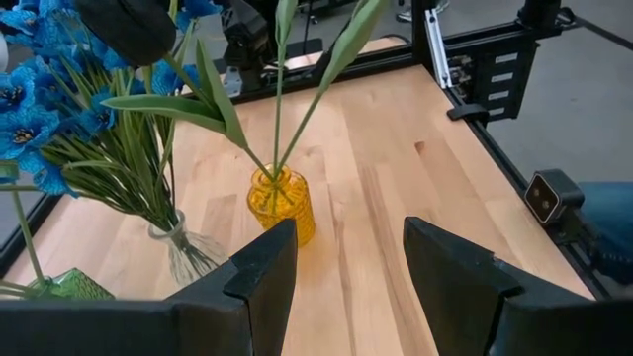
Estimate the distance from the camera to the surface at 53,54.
19.2 cm
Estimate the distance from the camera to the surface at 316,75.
67.5 cm
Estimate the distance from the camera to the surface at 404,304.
32.3 cm
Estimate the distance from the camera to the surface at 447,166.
44.8 cm
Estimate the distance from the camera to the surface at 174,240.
31.9 cm
